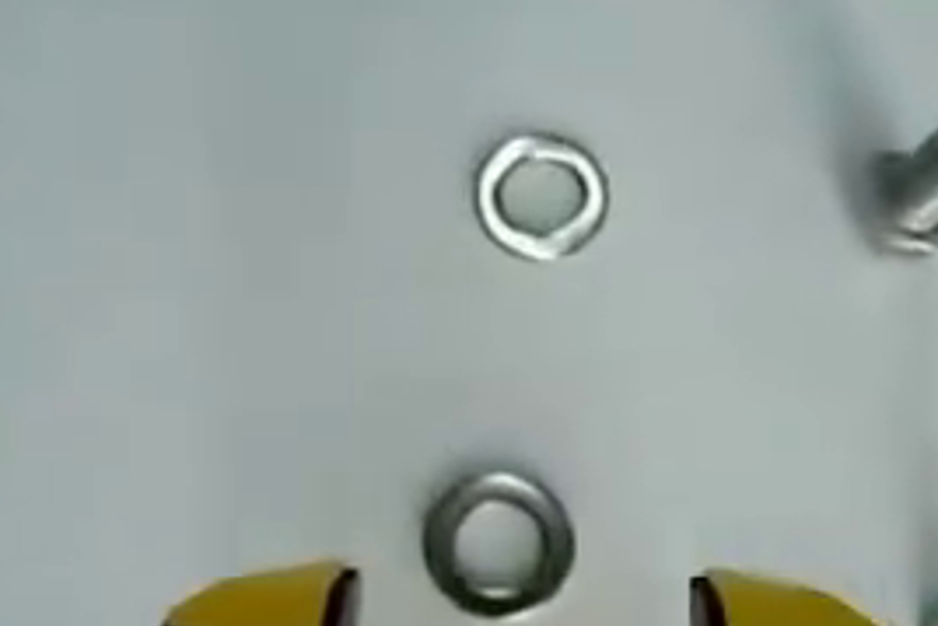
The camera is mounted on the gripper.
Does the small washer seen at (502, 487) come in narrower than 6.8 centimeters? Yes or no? Yes
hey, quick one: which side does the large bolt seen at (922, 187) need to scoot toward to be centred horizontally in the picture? left
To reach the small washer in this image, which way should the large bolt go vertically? down
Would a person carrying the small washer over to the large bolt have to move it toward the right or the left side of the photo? right
